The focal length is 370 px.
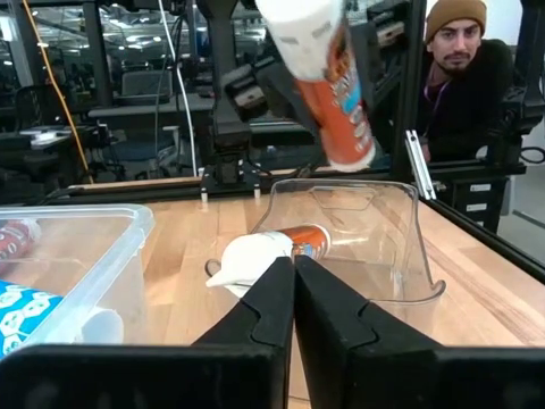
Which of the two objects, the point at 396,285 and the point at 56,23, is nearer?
the point at 396,285

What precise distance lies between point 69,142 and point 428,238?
7.515ft

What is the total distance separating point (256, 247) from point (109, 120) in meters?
1.31

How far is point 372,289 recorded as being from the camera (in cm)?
42.1

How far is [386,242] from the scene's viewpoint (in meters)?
0.53

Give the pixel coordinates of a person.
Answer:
[463, 68]

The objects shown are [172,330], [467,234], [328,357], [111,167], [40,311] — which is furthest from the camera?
[111,167]

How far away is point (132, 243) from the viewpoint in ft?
0.74

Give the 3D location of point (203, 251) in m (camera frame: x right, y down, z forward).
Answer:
(-0.099, 0.067, 0.522)

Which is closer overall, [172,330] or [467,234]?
[172,330]

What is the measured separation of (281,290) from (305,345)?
1.7 centimetres

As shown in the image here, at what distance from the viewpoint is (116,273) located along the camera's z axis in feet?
0.67

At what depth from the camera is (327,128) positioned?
31.0 cm

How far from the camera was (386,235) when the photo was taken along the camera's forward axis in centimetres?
55.0

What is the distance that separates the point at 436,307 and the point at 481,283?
8.2 cm

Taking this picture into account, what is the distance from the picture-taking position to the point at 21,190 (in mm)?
2356

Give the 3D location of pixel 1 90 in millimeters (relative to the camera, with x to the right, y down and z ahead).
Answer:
(-2180, -919, 2865)

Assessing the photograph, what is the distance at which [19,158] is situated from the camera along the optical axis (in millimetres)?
2227
